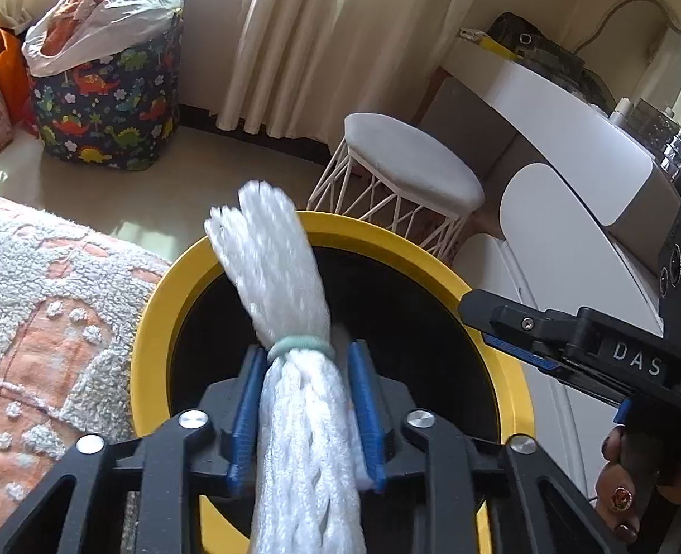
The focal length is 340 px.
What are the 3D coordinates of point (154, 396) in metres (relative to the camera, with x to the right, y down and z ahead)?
(-0.081, 0.054, 0.130)

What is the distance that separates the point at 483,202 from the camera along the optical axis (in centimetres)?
69.6

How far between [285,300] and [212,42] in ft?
4.03

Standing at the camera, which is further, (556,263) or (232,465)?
(556,263)

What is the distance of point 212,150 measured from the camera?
114.8 cm

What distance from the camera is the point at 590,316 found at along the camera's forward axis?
0.10 metres

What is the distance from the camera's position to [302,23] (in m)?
0.84

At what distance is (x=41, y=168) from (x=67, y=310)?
1.09 metres

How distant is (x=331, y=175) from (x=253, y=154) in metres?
0.64

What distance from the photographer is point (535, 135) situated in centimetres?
57.1

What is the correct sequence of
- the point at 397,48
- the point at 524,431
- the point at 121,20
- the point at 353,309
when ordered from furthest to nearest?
the point at 397,48
the point at 121,20
the point at 353,309
the point at 524,431

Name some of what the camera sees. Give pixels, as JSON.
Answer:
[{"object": "yellow-rimmed bin", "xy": [507, 360]}]

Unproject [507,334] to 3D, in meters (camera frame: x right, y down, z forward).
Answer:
(0.076, 0.026, 0.140)

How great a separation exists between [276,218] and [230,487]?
92 mm

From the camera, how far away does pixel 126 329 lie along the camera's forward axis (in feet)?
0.58

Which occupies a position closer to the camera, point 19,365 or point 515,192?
point 19,365

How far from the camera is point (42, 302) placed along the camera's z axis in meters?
0.15

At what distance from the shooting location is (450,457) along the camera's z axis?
0.214 ft
